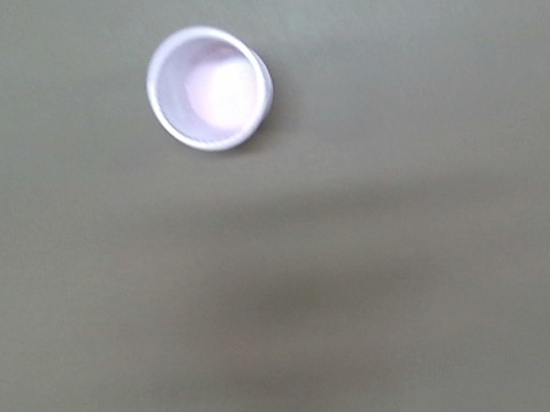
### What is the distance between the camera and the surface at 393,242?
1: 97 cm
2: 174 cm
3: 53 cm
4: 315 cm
3

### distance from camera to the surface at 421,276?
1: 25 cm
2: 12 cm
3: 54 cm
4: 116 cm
3

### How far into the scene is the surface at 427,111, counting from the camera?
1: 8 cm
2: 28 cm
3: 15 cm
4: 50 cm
4

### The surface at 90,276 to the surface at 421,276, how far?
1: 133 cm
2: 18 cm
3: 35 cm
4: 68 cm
3

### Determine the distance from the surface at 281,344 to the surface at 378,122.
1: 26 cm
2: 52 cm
1

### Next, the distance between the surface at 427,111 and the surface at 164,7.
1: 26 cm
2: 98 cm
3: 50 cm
1

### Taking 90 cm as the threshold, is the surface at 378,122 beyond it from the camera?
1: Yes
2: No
2

